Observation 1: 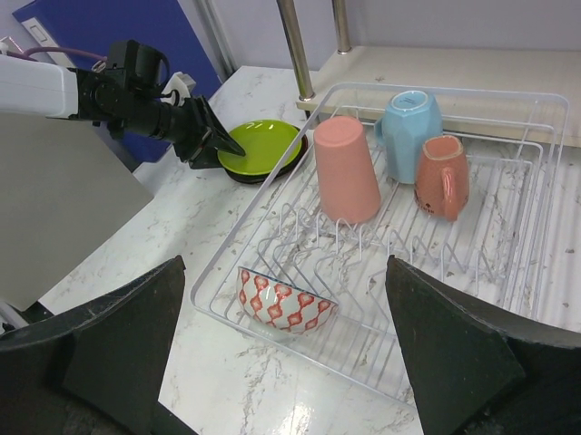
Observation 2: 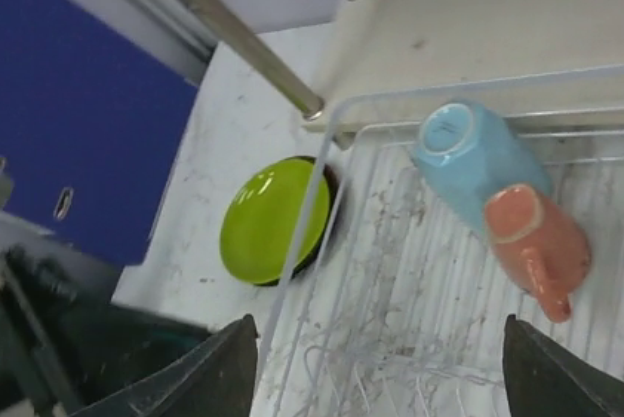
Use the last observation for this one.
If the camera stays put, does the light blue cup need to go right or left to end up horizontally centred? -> left
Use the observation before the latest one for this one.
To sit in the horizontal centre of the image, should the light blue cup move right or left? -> left
